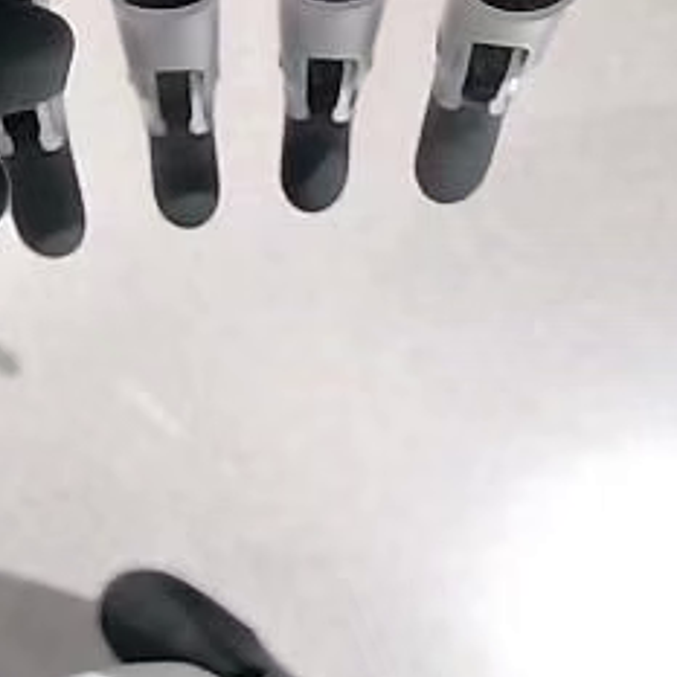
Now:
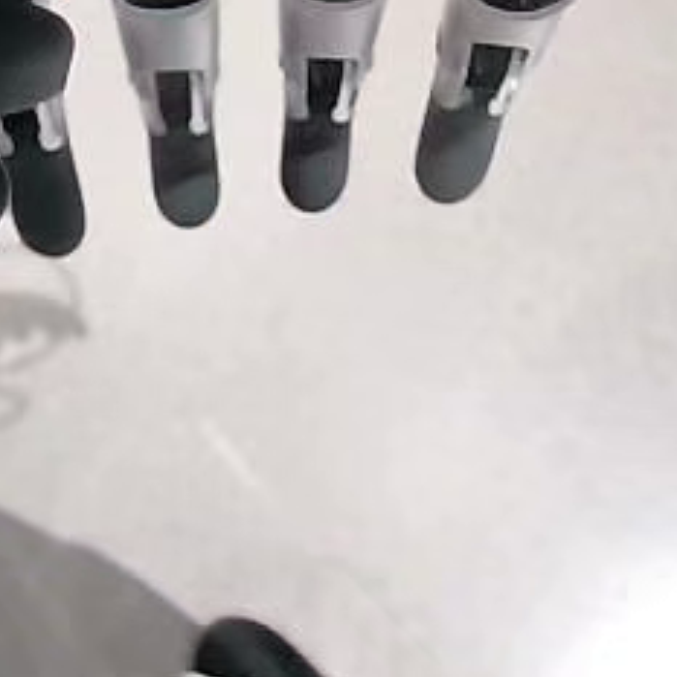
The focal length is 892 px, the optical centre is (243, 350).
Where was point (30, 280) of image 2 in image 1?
out of view
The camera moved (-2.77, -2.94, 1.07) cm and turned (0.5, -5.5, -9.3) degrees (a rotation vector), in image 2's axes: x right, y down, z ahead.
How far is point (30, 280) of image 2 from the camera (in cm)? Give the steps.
In image 1: out of view, so can't triangulate
Estimated depth ~ 60.6 cm
